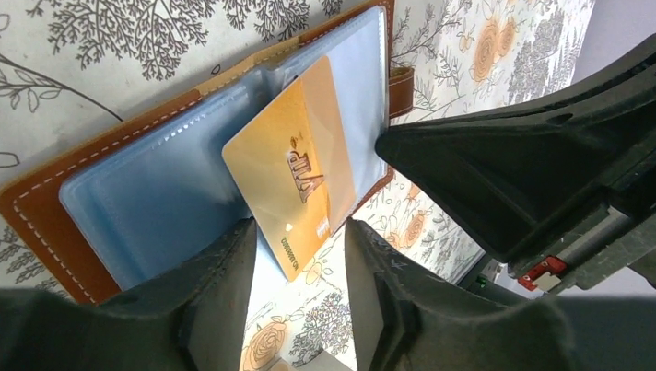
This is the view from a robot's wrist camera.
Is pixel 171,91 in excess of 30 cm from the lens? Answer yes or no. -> no
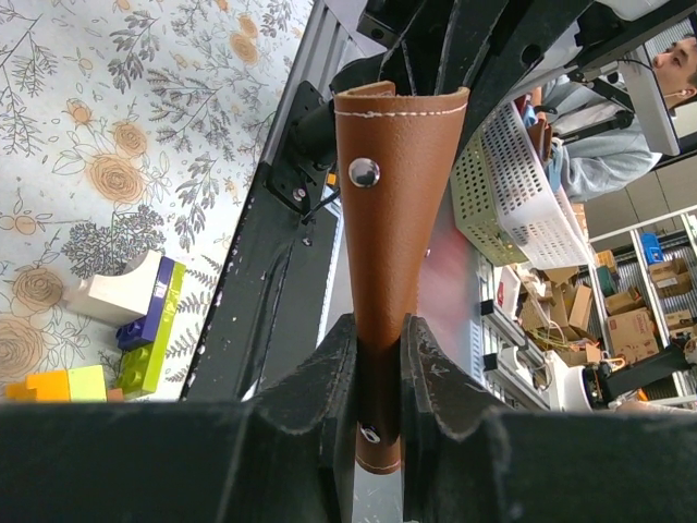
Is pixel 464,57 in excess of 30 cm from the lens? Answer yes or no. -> no
